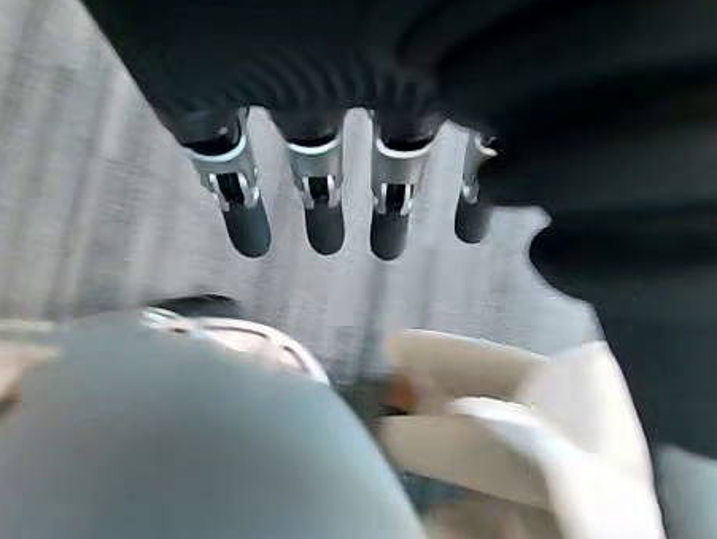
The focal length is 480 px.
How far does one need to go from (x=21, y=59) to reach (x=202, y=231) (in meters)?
0.29

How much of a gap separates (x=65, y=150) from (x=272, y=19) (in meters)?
0.64

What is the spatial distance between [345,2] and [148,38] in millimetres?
33

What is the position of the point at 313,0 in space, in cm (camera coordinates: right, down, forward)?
(-0.6, -3.5, 6.5)

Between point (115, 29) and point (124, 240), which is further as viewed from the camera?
point (124, 240)

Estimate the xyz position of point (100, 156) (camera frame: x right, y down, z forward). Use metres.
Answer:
(-0.327, -0.142, 0.606)

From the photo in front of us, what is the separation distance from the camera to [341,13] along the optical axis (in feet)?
0.22

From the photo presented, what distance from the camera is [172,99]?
0.09 meters

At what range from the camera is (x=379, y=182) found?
0.16m

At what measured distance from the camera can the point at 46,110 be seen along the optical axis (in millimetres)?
583

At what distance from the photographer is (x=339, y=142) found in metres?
0.14

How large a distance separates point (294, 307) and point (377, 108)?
68.1 centimetres

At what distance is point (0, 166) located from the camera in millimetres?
558

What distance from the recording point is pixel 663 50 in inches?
2.08

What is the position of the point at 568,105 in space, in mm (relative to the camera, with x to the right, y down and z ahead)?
(26, -21, 63)

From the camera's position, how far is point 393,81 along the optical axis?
77 mm

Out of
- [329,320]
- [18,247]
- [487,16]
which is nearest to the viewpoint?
[487,16]

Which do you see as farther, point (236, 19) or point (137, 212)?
point (137, 212)

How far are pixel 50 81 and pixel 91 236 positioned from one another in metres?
0.19

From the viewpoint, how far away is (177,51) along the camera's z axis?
0.08m

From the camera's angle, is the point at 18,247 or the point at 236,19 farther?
the point at 18,247

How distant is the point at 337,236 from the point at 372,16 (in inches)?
4.82

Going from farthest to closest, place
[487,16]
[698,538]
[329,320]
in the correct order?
[329,320], [698,538], [487,16]
